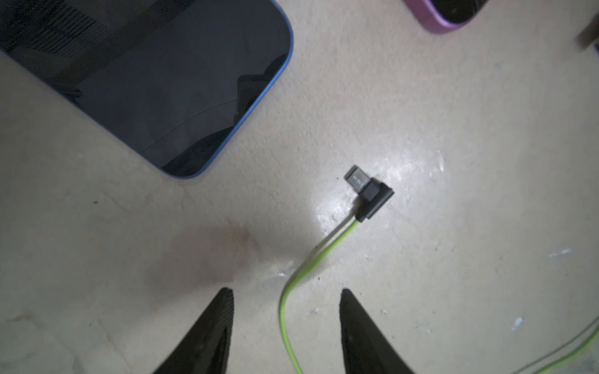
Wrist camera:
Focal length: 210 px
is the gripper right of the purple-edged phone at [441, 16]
No

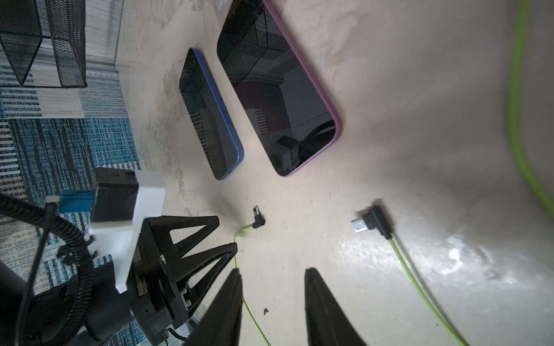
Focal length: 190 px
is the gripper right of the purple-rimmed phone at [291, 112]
No

